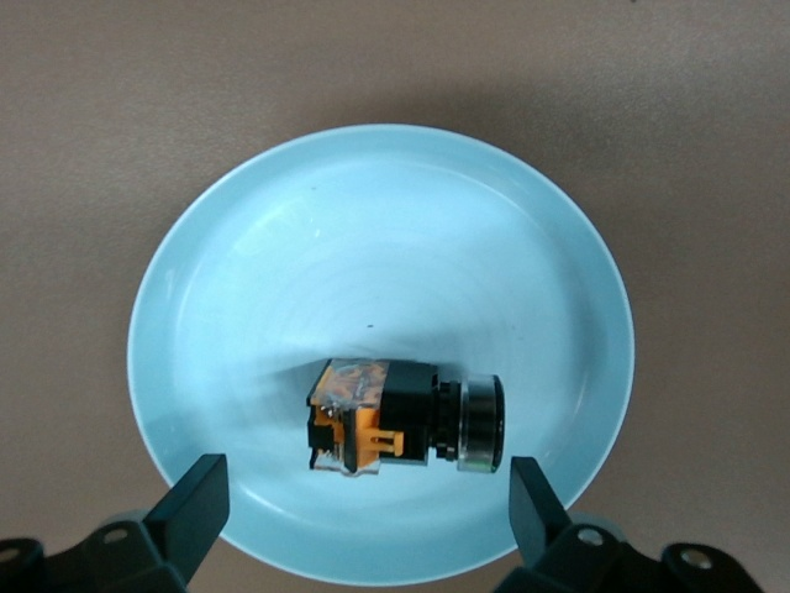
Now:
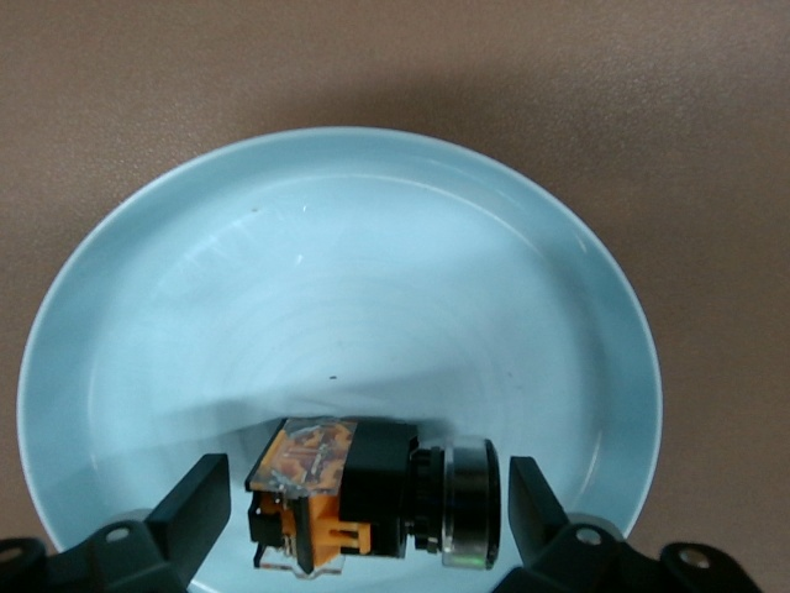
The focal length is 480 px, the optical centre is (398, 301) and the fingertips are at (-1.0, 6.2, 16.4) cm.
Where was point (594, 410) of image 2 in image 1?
[580, 359]
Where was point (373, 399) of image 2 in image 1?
[402, 345]
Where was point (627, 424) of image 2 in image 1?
[606, 371]
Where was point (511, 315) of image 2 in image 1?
[516, 278]
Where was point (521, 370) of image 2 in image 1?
[523, 324]
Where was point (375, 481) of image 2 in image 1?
[407, 401]
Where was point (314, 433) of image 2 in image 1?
[354, 369]
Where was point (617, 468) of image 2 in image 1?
[598, 406]
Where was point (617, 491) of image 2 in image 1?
[598, 423]
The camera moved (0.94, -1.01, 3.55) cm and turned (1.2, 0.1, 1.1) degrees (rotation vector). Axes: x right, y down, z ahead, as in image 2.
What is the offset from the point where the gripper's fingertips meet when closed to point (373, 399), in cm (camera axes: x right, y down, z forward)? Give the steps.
Same point in image 1: (402, 345)
Lens distortion: small
With the camera's turn undone = (402, 345) rotated by (-1.2, -0.1, -1.1) degrees = (402, 355)
Parallax in y = 355 - 399 = -44 px
Pixels from centre = 355 - 301 = 54 px
Depth = (focal length × move down - pixels from centre × move ahead) / parallax = (480 × (-1.01) - 54 × 3.55) / (-44) = (-484.8 - 191.7) / (-44) = -676.5 / (-44) = 15.4 cm
Right of the camera = (x - centre x) × depth / focal length = (373 - 398) × 15.4 / 480 = -0.8 cm
Down from the camera = (y - centre y) × depth / focal length = (399 - 301) × 15.4 / 480 = 3.1 cm
Offset = (right, down, depth) - fingertips = (-0.8, 3.1, 15.4) - (-1.0, 6.2, 16.4) = (0.2, -3.1, -1.0) cm
Would closing now pinch that exact spot? no
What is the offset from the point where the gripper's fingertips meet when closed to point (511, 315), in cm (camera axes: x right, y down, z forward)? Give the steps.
Same point in image 1: (516, 278)
Lens distortion: small
With the camera's turn undone = (516, 278) rotated by (-1.2, -0.1, -1.1) degrees = (515, 286)
Parallax in y = 286 - 315 = -29 px
Pixels from centre = 286 - 301 = -15 px
Depth = (focal length × move down - pixels from centre × move ahead) / parallax = (480 × (-1.01) - (-15) × 3.55) / (-29) = (-484.8 - (-53.25)) / (-29) = -431.55 / (-29) = 14.9 cm
Right of the camera = (x - centre x) × depth / focal length = (511 - 398) × 14.9 / 480 = 3.5 cm
Down from the camera = (y - centre y) × depth / focal length = (315 - 301) × 14.9 / 480 = 0.4 cm
Offset = (right, down, depth) - fingertips = (3.5, 0.4, 14.9) - (-1.0, 6.2, 16.4) = (4.5, -5.8, -1.5) cm
Would closing now pinch that exact spot? no
